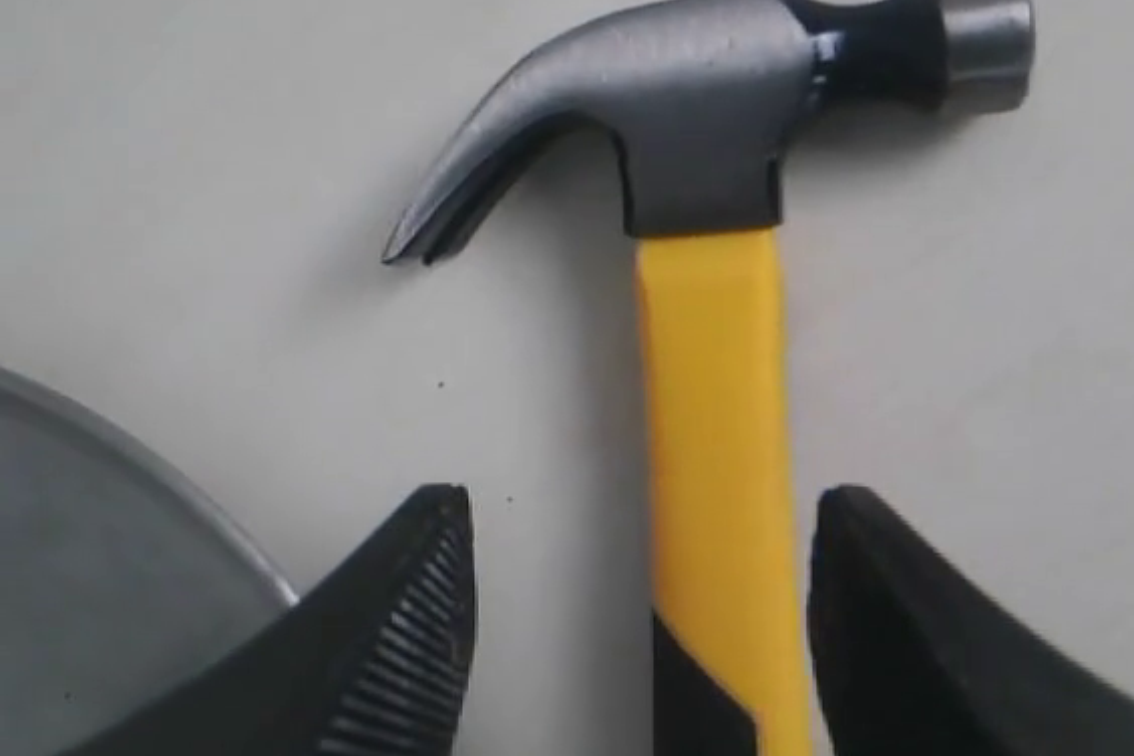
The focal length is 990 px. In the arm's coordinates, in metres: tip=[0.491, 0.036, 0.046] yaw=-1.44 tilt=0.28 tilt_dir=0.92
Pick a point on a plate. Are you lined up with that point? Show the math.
Plate: at (131, 584)
Where the gripper would land: (690, 428)
Gap right in the image ≈ -0.121 m
Gap up in the image ≈ -0.049 m
Image right, in the arm's axes = (cos(yaw), sin(yaw)) = (cos(-1.44), sin(-1.44)) = (0.130, -0.991)
Image up, in the arm's axes = (-sin(yaw), cos(yaw)) = (0.991, 0.130)
Move = gap right × image right + gap up × image up = -0.121 × (0.130, -0.991) + (-0.049) × (0.991, 0.130) = (-0.064, 0.114) m
Goal = tip + move = (0.491, 0.036) + (-0.064, 0.114) = (0.427, 0.150) m
Length of the move = √((-0.064)² + 0.114²) = 0.131 m
Lined up (within 0.02 m)? 0.131 ≥ 0.02, so no
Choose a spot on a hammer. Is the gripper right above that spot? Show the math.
Hammer: at (704, 81)
Where the gripper would land: (690, 428)
Gap right in the image ≈ 0.001 m
Gap up in the image ≈ 0.058 m
Image right, in the arm's axes = (cos(yaw), sin(yaw)) = (cos(-1.44), sin(-1.44)) = (0.130, -0.991)
Image up, in the arm's axes = (-sin(yaw), cos(yaw)) = (0.991, 0.130)
Move = gap right × image right + gap up × image up = 0.001 × (0.130, -0.991) + 0.058 × (0.991, 0.130) = (0.058, 0.007) m
Goal = tip + move = (0.491, 0.036) + (0.058, 0.007) = (0.549, 0.043) m
Length of the move = √(0.058² + 0.007²) = 0.058 m
Lined up (within 0.02 m)? 0.058 ≥ 0.02, so no
